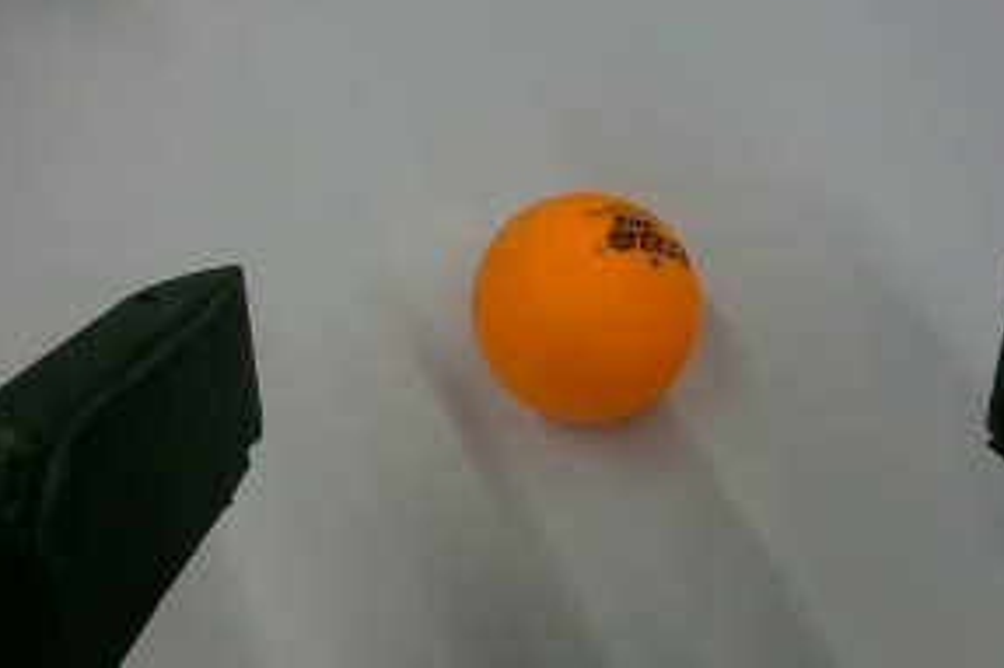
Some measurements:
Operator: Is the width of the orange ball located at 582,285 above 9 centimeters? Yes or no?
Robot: no
